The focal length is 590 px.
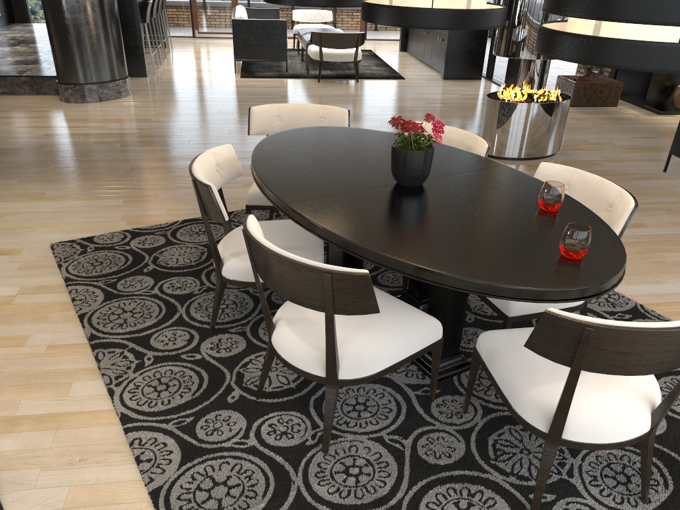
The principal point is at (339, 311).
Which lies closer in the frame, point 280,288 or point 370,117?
point 280,288

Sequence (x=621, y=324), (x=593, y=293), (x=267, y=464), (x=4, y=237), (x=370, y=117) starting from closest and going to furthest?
(x=621, y=324)
(x=593, y=293)
(x=267, y=464)
(x=4, y=237)
(x=370, y=117)

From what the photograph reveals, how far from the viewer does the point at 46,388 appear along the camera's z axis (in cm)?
251

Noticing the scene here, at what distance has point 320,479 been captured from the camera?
6.90 ft

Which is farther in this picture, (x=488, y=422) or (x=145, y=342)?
(x=145, y=342)

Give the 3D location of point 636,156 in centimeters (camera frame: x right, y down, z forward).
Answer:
(293, -153, 580)

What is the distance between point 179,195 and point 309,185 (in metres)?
2.29

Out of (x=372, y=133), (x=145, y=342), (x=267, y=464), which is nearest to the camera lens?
(x=267, y=464)

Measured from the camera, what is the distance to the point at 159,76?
8.62 metres

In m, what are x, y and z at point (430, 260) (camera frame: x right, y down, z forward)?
(0.30, -0.17, 1.95)

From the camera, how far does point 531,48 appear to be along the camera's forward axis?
5.02m

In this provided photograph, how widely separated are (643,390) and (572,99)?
22.1ft

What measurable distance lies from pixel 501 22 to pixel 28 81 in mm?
6995

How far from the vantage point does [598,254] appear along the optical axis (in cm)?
203

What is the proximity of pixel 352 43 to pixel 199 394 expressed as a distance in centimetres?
724

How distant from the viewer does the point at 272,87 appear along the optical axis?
26.7 ft

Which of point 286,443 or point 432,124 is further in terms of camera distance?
point 432,124

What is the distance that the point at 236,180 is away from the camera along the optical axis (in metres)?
4.83

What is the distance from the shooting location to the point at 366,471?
2.15m

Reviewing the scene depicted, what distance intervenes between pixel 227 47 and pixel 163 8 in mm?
1433

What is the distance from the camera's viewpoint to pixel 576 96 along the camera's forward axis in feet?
25.0

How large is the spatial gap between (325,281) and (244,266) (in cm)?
94

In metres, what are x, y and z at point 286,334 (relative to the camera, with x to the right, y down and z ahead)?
(-0.20, 0.09, 2.22)
